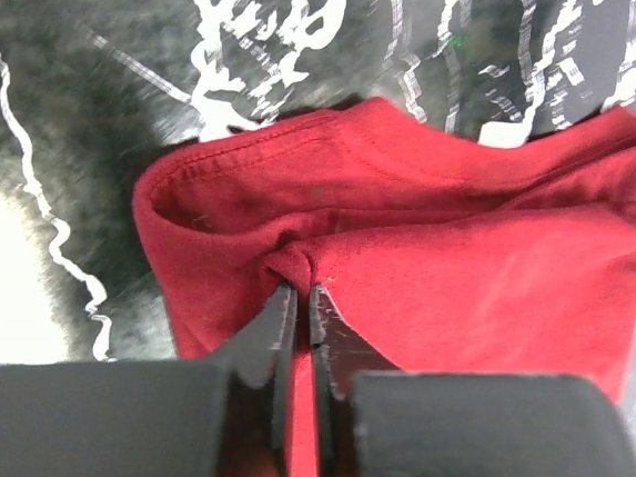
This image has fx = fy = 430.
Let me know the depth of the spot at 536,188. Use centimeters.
approx. 20.7 cm

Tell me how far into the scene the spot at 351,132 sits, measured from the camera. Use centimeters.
approx. 15.5 cm

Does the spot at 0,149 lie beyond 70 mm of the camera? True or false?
true

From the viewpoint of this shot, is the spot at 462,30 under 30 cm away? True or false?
true

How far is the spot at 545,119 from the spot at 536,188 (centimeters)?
approx. 3.6 cm

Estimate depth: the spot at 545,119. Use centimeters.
approx. 21.3 cm

